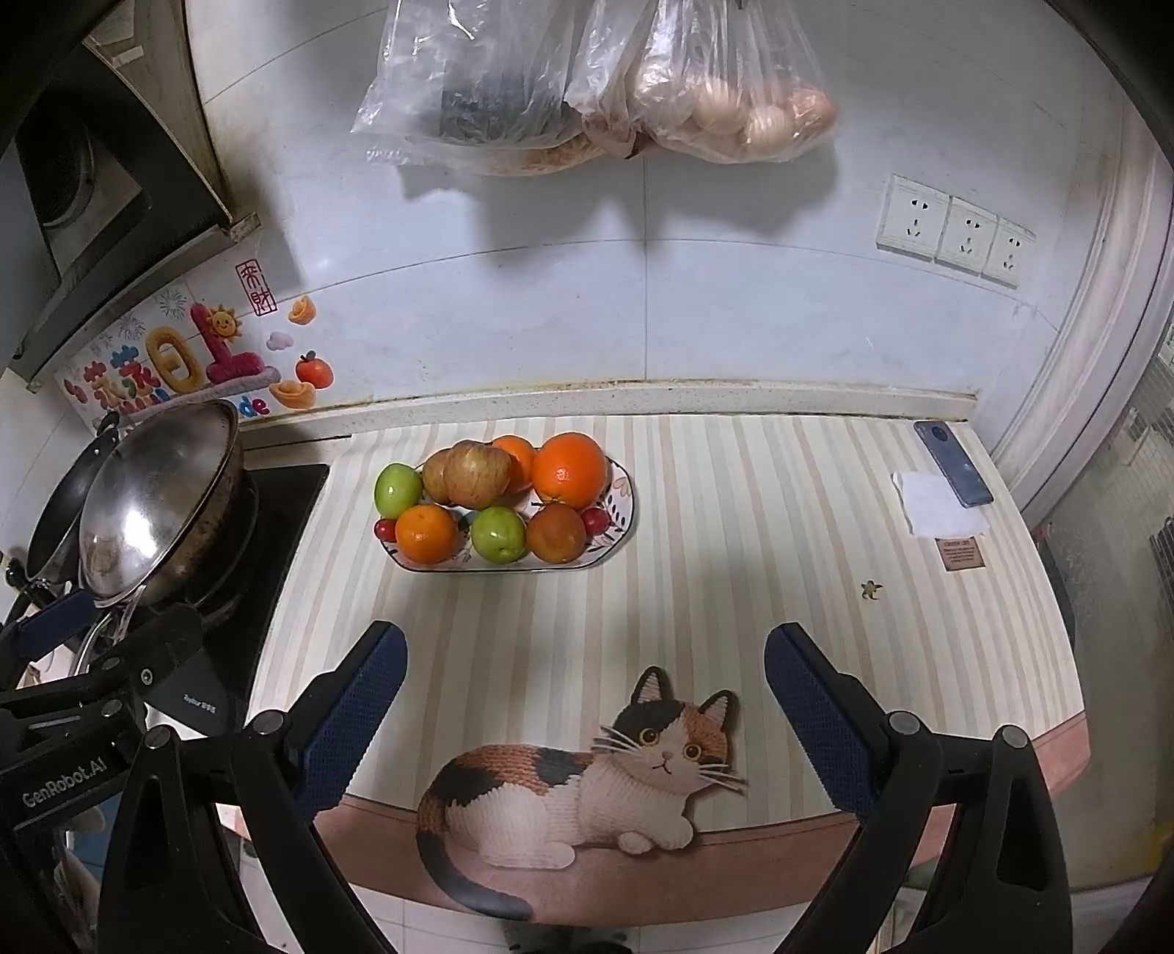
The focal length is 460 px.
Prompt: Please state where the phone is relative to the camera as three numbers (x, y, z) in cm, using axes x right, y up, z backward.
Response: 52.1, 8.8, -50.9

